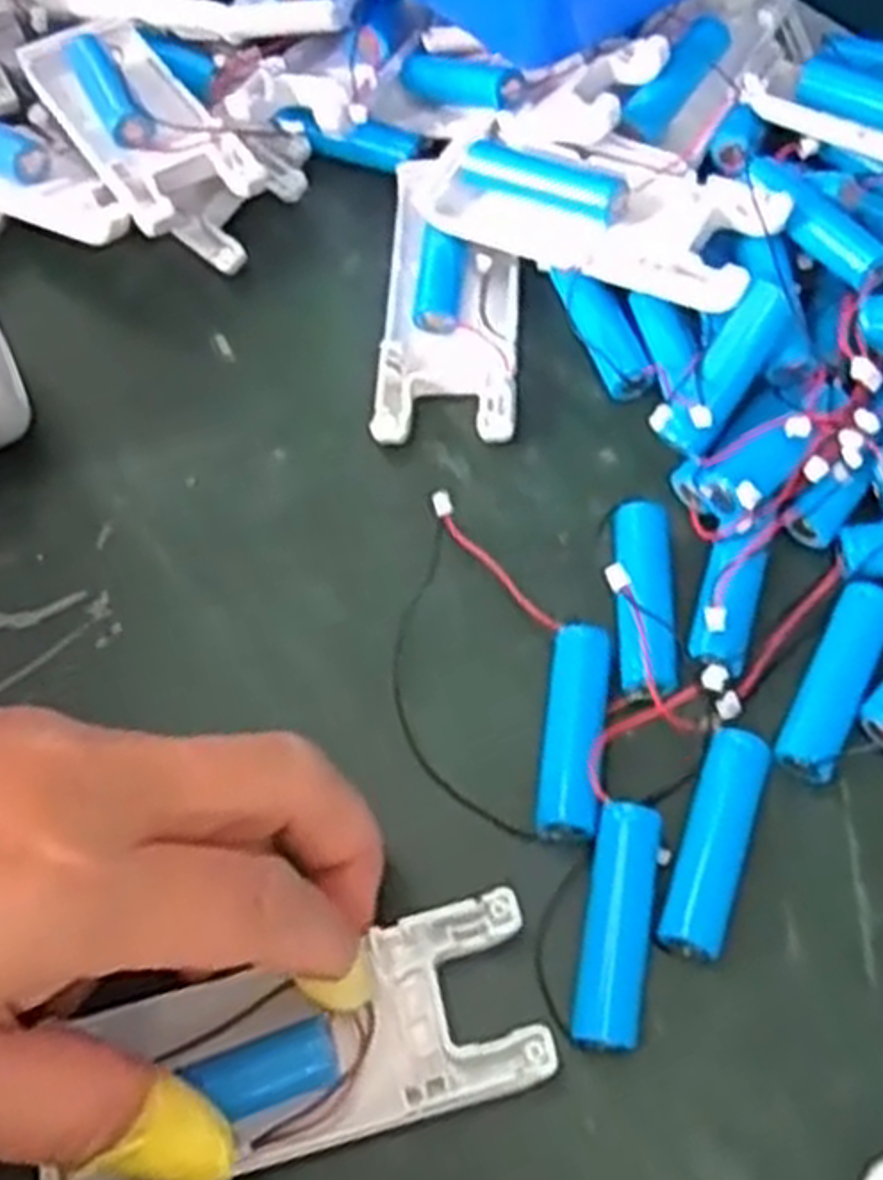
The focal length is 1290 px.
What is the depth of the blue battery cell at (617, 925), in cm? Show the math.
Edge pixels: (632, 802), (599, 1051)
True size: about 5.6 cm
Size in pixels = sqrt((632 - 599)^2 + (1051 - 802)^2) = 251 px
Distance = focal length * true size / size in pixels = 1290 * 5.6 / 251 = 28.8 cm
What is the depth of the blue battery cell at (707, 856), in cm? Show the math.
Edge pixels: (744, 727), (685, 955)
True size: about 5.5 cm
Size in pixels = sqrt((744 - 685)^2 + (955 - 727)^2) = 236 px
Distance = focal length * true size / size in pixels = 1290 * 5.5 / 236 = 30.1 cm
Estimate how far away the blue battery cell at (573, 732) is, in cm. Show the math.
Edge pixels: (584, 623), (564, 838)
True size: about 5.2 cm
Size in pixels = sqrt((584 - 564)^2 + (838 - 623)^2) = 216 px
Distance = focal length * true size / size in pixels = 1290 * 5.2 / 216 = 31.1 cm
